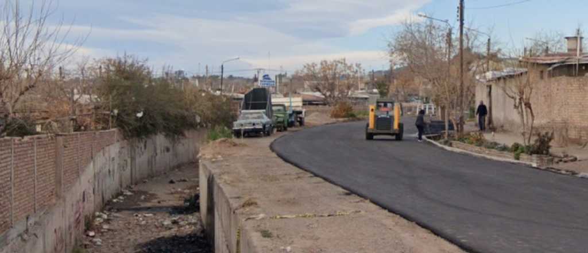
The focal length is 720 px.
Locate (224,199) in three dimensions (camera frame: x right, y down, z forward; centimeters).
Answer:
(-150, 157, 1559)

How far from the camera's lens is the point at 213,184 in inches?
790

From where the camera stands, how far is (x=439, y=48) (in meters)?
43.6

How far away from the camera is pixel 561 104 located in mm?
29188

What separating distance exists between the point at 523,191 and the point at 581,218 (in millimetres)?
3783

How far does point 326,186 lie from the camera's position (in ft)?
56.4

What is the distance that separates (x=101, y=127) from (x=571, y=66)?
21112mm

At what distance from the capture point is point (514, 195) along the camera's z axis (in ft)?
48.8

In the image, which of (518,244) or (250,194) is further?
(250,194)

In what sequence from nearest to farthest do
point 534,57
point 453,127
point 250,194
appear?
point 250,194 < point 534,57 < point 453,127

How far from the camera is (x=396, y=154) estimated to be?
2714 cm

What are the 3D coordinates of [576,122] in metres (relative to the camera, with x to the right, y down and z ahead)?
(11.02, -0.15, 28.03)

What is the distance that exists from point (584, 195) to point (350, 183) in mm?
5301

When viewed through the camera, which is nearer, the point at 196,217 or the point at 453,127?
the point at 196,217

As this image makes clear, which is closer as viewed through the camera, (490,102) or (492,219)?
(492,219)

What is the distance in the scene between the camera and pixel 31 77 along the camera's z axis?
19.0 meters

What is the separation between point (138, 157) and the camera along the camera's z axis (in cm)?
3538

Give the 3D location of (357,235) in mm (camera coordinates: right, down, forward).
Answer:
(920, 1577, 10430)

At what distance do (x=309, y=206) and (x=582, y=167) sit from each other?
10365 mm

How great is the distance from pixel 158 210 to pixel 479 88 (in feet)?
92.8

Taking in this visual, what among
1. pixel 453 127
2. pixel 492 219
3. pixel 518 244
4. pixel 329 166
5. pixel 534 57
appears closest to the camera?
pixel 518 244

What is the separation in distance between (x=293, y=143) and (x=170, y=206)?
934 centimetres

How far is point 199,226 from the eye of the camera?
2277 centimetres
